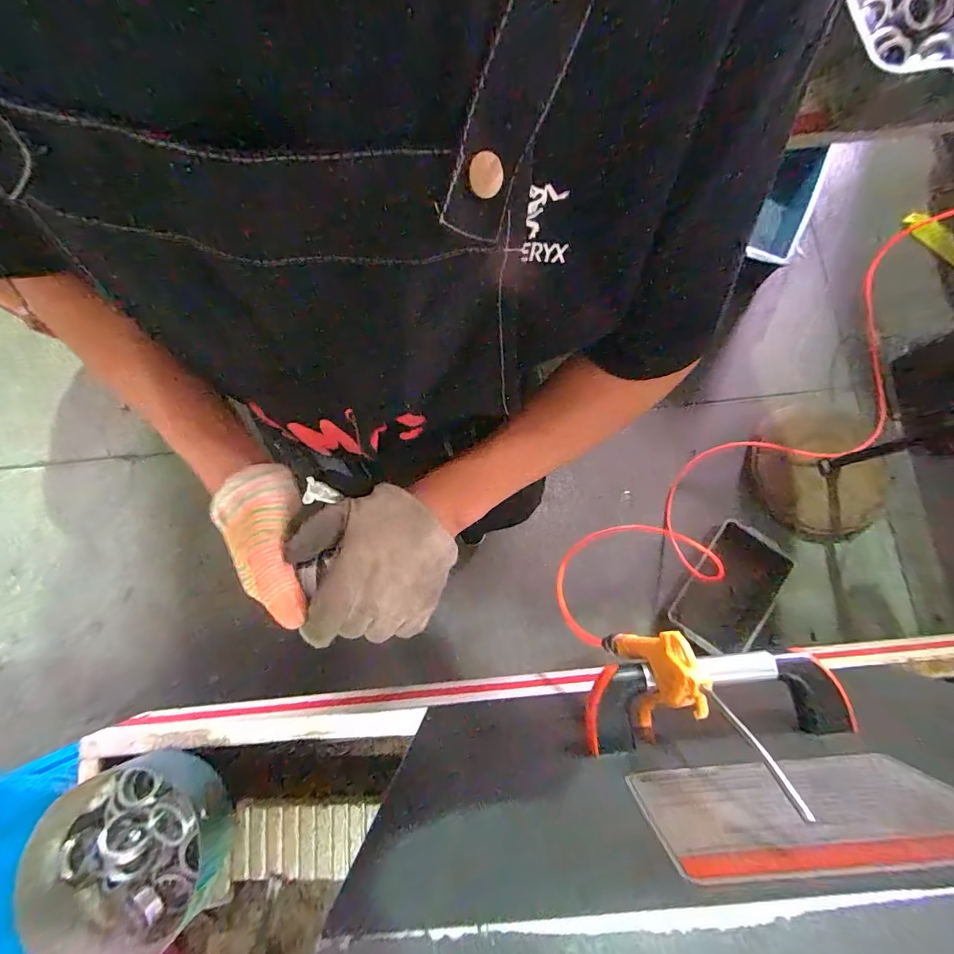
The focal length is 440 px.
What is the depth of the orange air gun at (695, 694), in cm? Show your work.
Opposite edges: (666, 631), (806, 822)
Actual span ≈ 19.3 cm
Span in pixels = √((806 - 666)² + (822 - 631)²) = 237 px
Depth = focal length × actual span / span in pixels = 440 × 19.3 / 237 = 35.8 cm
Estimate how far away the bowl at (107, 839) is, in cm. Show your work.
Opposite edges: (12, 864), (229, 864)
Actual span ≈ 25.5 cm
Span in pixels = 229 - 12 = 217 px
Depth = focal length × actual span / span in pixels = 440 × 25.5 / 217 = 51.7 cm
